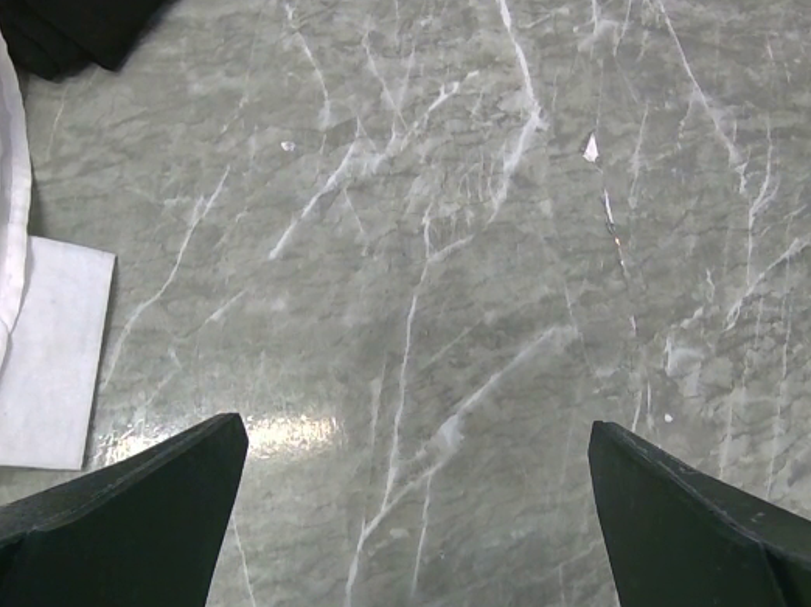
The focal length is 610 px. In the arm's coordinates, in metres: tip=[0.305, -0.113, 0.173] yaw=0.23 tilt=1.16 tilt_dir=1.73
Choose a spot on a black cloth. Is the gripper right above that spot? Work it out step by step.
Black cloth: pixel (62, 28)
Spot straight below the gripper: (376, 480)
Gap right in the image ~ -0.171 m
Gap up in the image ~ 0.222 m
Image right, in the arm's axes = (cos(yaw), sin(yaw)) = (cos(0.23), sin(0.23)) = (0.974, 0.228)
Image up, in the arm's axes = (-sin(yaw), cos(yaw)) = (-0.228, 0.974)
Move = gap right * image right + gap up * image up = -0.171 * (0.974, 0.228) + 0.222 * (-0.228, 0.974) = (-0.217, 0.177) m
New position = tip + move = (0.305, -0.113) + (-0.217, 0.177) = (0.088, 0.064) m
Distance to move = sqrt((-0.217)**2 + 0.177**2) = 0.280 m
Lined up (within 0.02 m)? 0.280 >= 0.02, so no
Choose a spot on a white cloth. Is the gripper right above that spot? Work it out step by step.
White cloth: pixel (34, 421)
Spot straight below the gripper: (376, 480)
Gap right in the image ~ -0.155 m
Gap up in the image ~ 0.021 m
Image right, in the arm's axes = (cos(yaw), sin(yaw)) = (cos(0.23), sin(0.23)) = (0.974, 0.228)
Image up, in the arm's axes = (-sin(yaw), cos(yaw)) = (-0.228, 0.974)
Move = gap right * image right + gap up * image up = -0.155 * (0.974, 0.228) + 0.021 * (-0.228, 0.974) = (-0.156, -0.015) m
New position = tip + move = (0.305, -0.113) + (-0.156, -0.015) = (0.149, -0.128) m
Distance to move = sqrt((-0.156)**2 + (-0.015)**2) = 0.157 m
Lined up (within 0.02 m)? 0.157 >= 0.02, so no
